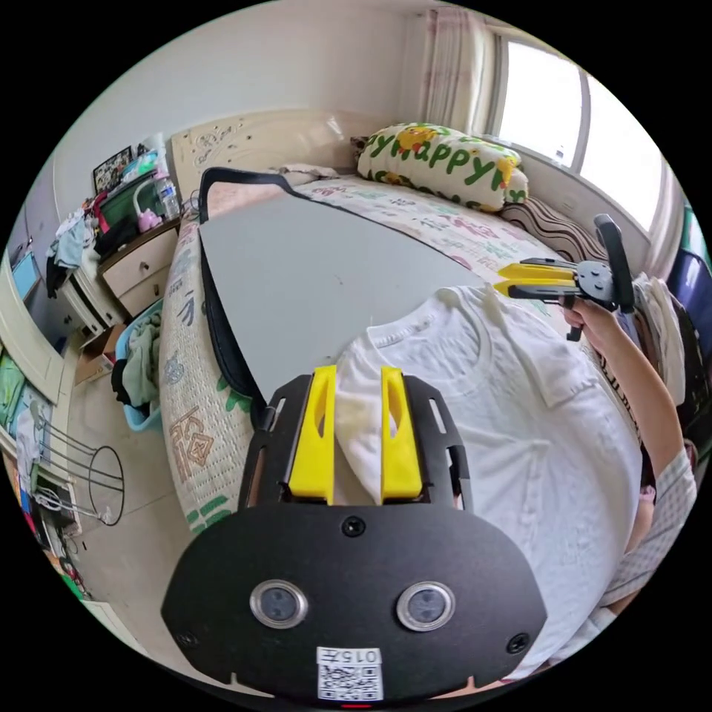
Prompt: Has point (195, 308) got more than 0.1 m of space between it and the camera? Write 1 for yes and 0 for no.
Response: 1

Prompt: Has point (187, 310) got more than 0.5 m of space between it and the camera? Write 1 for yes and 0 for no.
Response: 0

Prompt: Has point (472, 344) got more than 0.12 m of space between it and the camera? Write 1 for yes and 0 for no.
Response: 1

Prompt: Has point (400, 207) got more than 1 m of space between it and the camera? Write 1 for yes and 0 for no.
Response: 0

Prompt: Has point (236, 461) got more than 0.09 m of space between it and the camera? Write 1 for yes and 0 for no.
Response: 1

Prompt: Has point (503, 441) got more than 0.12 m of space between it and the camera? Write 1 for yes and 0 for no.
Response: 1

